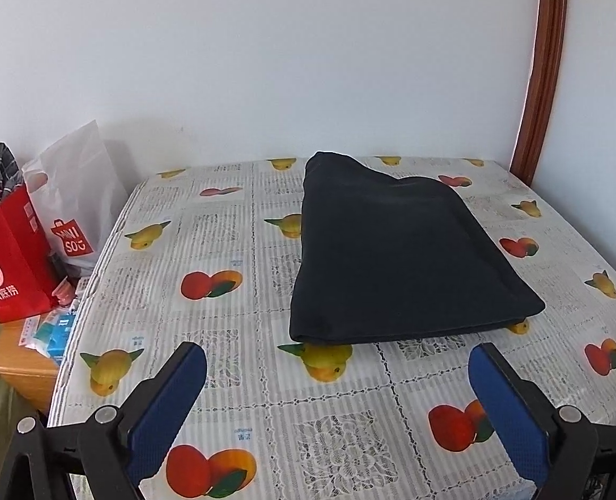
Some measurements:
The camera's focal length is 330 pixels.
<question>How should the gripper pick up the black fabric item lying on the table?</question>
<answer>Pinch an edge and lift gently.</answer>
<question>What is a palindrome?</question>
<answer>A palindrome is a word or phrase that reads the same forwards and backwards.</answer>
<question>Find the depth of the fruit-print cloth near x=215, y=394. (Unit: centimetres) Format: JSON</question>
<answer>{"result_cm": 28.7}</answer>
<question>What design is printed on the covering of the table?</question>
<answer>The covering is printed with colourful fruit with green leaves over a pale background with grey, text-like markings.</answer>
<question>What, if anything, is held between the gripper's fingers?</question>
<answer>The gripper is not holding anything, as its fingers are open and apart.</answer>
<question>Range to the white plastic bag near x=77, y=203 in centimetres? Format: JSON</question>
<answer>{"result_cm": 53.6}</answer>
